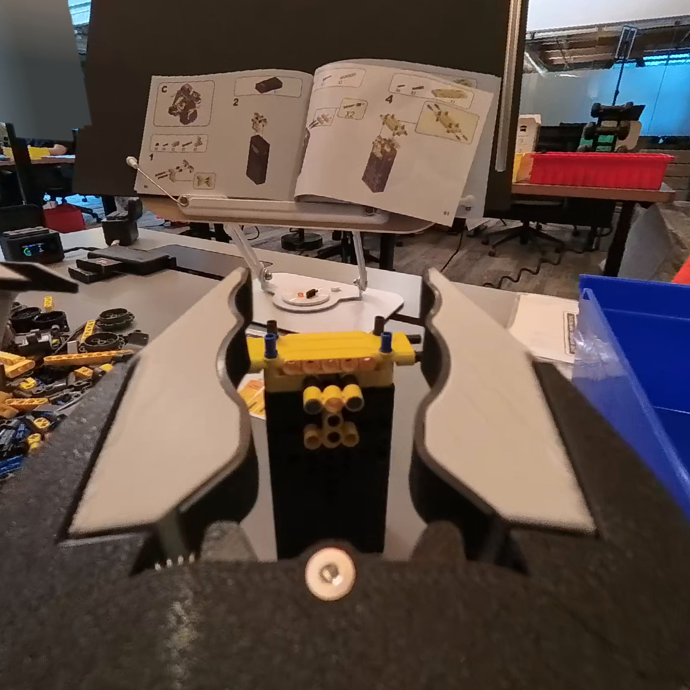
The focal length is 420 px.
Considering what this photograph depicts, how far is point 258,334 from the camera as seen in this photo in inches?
18.20

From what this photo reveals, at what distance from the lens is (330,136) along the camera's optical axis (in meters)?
0.350

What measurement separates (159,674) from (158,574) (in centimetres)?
1.1

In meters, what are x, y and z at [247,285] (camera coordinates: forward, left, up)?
(0.126, 0.030, 0.019)

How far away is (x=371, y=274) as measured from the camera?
652 millimetres

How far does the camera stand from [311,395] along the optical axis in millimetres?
162

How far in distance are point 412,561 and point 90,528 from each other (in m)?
0.047

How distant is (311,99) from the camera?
1.235 ft

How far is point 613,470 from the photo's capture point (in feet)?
0.236

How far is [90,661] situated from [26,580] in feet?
0.059

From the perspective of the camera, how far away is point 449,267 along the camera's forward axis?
3.097m

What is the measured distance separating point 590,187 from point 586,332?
138.6cm

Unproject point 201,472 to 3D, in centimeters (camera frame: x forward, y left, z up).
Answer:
(7.0, 2.4, -2.1)

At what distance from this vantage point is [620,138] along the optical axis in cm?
172.4

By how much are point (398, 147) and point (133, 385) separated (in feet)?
1.040

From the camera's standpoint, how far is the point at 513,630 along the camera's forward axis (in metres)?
0.050

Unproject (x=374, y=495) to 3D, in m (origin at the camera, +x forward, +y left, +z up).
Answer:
(0.208, -0.015, -0.071)
